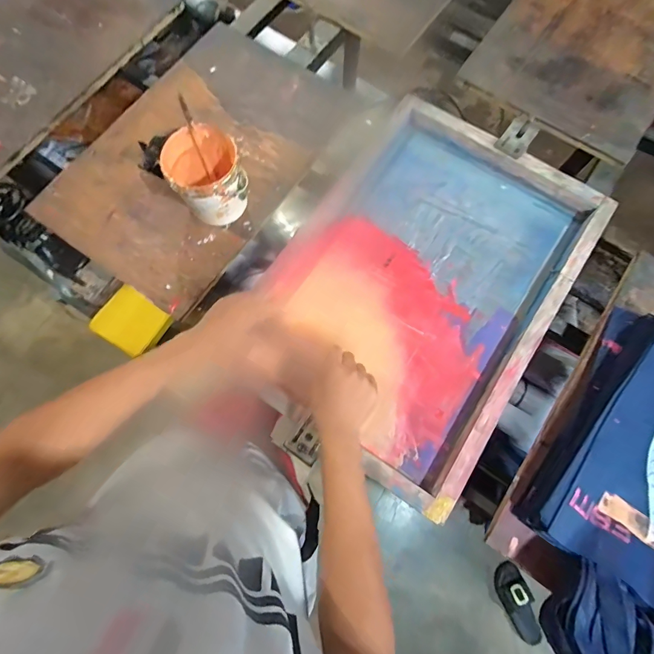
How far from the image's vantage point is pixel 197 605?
0.267 m

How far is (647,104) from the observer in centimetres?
81.7

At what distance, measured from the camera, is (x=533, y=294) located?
673mm

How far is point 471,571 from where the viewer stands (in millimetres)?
1367

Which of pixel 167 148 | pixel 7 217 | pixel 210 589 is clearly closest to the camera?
pixel 210 589

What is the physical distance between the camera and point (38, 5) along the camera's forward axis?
0.892m

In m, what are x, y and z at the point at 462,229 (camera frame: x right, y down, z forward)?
(0.260, -0.187, 0.712)

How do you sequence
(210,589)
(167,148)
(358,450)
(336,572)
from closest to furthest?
(210,589), (336,572), (358,450), (167,148)

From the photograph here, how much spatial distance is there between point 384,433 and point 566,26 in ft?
3.412

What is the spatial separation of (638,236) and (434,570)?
1.662 m

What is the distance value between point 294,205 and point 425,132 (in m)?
0.301

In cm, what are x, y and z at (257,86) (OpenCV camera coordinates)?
(-15.6, -53.9, 82.9)

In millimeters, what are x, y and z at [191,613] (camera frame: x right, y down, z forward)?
(-95, 200, 258)

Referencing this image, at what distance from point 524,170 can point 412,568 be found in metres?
1.427

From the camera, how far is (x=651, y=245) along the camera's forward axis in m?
1.581

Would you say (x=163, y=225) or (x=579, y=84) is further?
(x=579, y=84)

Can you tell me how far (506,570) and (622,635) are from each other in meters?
1.027

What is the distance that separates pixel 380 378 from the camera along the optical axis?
24.62 inches

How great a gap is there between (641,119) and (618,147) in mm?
112

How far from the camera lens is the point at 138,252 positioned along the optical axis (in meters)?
0.702

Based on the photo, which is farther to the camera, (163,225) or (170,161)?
(163,225)

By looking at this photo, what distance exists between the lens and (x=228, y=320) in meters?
0.531

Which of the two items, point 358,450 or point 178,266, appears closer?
point 358,450
